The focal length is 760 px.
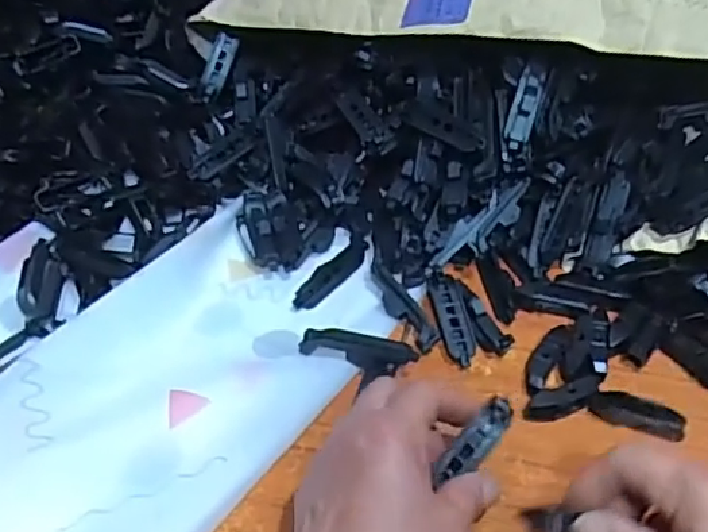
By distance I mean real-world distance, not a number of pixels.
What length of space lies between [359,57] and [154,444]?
12.65 inches

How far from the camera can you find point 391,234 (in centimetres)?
53.7

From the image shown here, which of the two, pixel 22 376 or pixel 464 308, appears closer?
pixel 22 376

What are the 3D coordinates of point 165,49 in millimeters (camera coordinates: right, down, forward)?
(-162, -186, 664)

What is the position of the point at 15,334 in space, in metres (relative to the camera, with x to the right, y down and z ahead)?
(-0.212, 0.043, 0.490)

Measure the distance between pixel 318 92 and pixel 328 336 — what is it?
0.23 meters

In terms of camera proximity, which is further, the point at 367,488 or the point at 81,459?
the point at 81,459

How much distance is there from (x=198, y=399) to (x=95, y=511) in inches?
3.16

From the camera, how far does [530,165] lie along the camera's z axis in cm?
53.2

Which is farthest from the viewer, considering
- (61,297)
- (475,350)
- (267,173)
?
(267,173)

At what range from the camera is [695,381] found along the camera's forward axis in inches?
18.40

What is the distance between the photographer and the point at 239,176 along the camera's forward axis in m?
0.59

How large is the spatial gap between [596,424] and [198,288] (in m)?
0.28

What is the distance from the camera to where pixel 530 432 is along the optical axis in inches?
17.49

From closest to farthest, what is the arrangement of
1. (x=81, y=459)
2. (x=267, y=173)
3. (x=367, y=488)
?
(x=367, y=488), (x=81, y=459), (x=267, y=173)

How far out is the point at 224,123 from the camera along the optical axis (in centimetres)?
64.0

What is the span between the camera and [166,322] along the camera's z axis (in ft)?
1.64

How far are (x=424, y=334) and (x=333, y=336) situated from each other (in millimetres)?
57

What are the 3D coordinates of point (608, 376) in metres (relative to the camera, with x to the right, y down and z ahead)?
(0.159, 0.069, 0.466)

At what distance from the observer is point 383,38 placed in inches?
22.61

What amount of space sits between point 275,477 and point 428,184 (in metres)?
0.22

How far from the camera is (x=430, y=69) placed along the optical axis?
0.57 meters

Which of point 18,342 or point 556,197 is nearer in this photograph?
point 18,342
